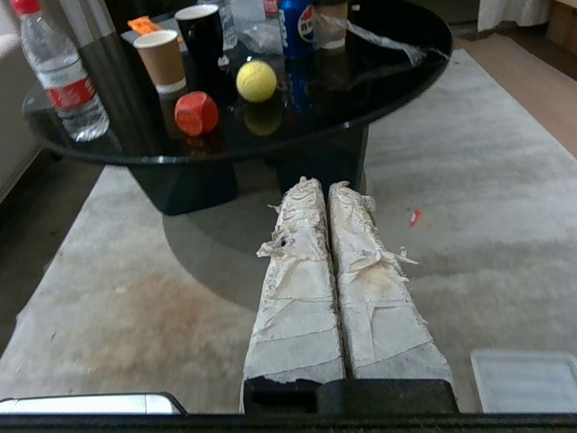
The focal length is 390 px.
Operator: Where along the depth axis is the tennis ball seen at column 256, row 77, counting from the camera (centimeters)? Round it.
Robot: About 63 cm.
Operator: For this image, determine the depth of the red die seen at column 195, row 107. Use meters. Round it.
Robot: That's 0.58 m.
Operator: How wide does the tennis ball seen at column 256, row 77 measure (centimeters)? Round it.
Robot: Best guess: 7 cm.
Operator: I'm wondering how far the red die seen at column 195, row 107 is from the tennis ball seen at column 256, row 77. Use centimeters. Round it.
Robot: Roughly 12 cm in a straight line.
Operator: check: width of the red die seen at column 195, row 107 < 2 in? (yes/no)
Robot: no
